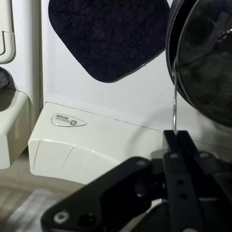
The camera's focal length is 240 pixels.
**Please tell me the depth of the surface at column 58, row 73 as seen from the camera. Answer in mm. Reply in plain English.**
It's about 426 mm away.

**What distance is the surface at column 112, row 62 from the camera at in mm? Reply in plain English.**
Roughly 382 mm.

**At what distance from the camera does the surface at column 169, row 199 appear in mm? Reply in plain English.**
Estimated at 86 mm.

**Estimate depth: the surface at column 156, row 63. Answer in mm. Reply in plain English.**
Its depth is about 380 mm.

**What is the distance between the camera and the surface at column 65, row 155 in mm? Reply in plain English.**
Roughly 446 mm from the viewpoint.

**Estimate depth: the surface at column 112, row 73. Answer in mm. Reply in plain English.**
I'd estimate 395 mm.

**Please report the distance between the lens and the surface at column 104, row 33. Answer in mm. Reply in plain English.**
Estimated at 357 mm.

